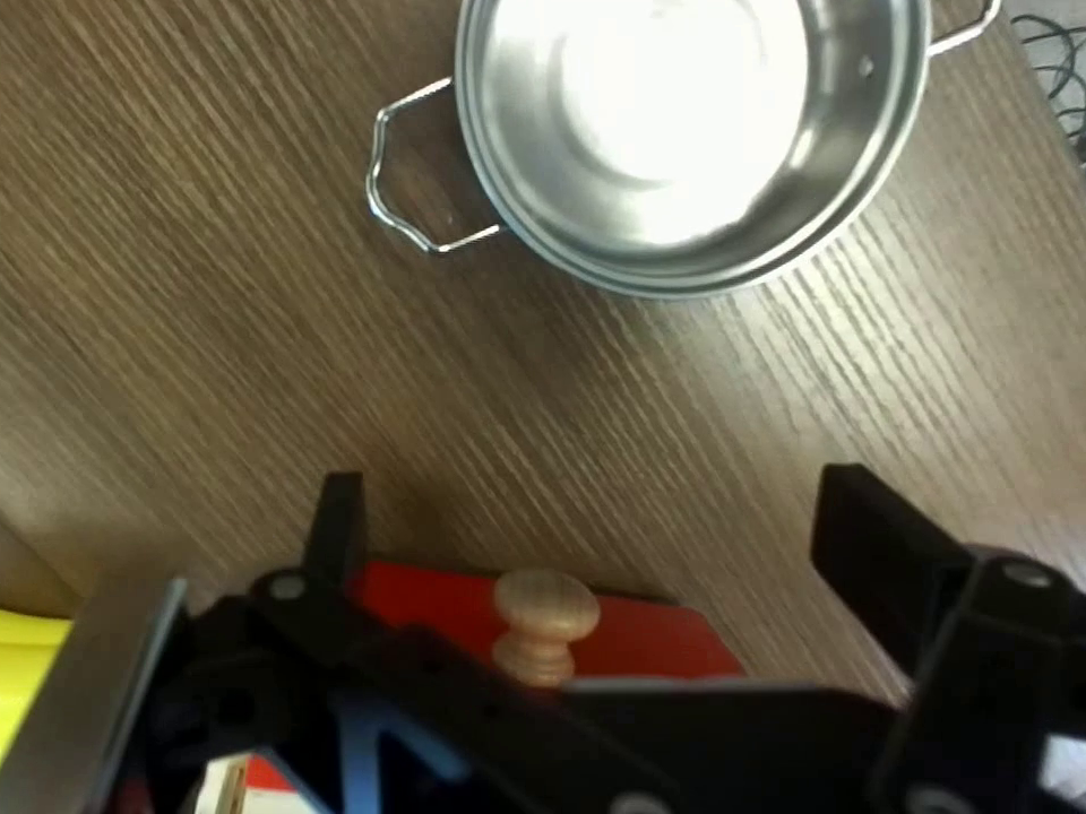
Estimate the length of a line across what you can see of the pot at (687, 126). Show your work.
True span ≈ 12.1 cm
Opposite edges: (372, 148), (901, 148)
Apparent span = 901 − 372 = 529 px
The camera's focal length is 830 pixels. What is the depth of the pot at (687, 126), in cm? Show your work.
Depth = focal length × true span / apparent span = 830 × 12.1 / 529 = 19.0 cm
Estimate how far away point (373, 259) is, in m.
0.214
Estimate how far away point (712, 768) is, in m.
0.081
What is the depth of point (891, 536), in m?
0.130
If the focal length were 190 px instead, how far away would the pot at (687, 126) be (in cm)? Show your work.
Depth = focal length × true span / apparent span = 190 × 12.1 / 529 = 4.3 cm
